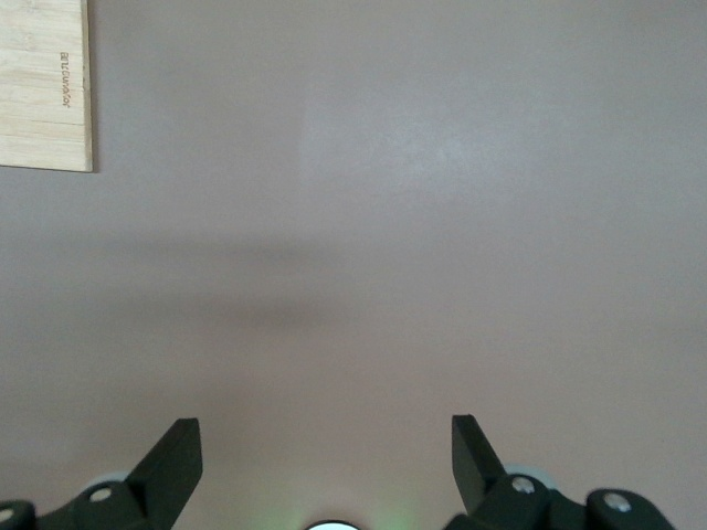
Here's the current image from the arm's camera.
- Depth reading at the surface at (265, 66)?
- around 58.5 cm
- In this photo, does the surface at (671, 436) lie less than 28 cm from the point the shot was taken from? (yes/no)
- no
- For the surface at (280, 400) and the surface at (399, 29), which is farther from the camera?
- the surface at (280, 400)
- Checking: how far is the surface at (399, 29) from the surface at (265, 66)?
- around 18.9 cm
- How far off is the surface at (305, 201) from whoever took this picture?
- around 62.0 cm
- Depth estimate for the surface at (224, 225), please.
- around 62.5 cm
